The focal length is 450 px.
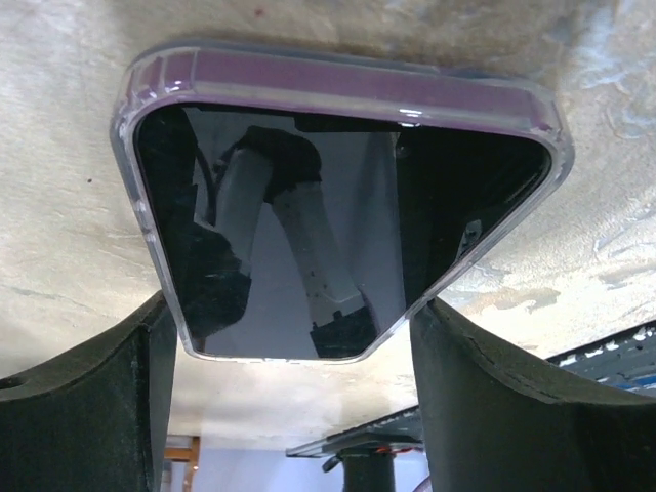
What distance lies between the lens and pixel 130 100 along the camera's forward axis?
2.51 inches

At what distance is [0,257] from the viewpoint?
127mm

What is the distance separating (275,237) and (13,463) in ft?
0.192

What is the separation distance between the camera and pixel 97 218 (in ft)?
0.361

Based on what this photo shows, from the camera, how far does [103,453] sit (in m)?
0.079

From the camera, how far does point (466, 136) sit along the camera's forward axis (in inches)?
2.82

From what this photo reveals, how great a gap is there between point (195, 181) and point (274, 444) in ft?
2.150

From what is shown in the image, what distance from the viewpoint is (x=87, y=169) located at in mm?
93

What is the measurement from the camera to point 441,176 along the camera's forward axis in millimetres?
80

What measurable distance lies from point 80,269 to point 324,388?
197mm

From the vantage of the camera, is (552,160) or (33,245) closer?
(552,160)

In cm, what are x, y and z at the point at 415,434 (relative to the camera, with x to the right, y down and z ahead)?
(9.1, 19.6, 46.5)

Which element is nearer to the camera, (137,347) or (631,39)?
(631,39)

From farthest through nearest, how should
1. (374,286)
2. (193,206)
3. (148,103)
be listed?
(374,286), (193,206), (148,103)

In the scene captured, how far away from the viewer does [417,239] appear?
98 millimetres

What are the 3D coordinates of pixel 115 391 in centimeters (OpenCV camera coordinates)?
(-4.2, 2.9, 8.5)

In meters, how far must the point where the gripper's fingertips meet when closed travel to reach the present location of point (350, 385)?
0.156

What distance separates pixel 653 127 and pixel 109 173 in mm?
109

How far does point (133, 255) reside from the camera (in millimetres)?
128

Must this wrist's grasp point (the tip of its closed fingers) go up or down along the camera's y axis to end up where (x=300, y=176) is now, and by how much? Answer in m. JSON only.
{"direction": "up", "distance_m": 0.030}

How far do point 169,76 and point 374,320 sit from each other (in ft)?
0.315

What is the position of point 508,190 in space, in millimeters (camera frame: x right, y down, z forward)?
(33, -10, 83)

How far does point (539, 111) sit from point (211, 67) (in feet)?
0.166

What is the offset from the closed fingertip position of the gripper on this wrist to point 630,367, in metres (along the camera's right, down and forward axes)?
(0.160, 0.043, 0.078)

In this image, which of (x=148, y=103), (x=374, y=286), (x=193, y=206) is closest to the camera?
(x=148, y=103)

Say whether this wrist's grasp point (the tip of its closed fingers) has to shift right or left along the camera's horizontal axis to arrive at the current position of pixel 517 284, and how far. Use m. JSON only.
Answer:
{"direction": "right", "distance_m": 0.072}

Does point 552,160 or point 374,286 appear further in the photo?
point 374,286
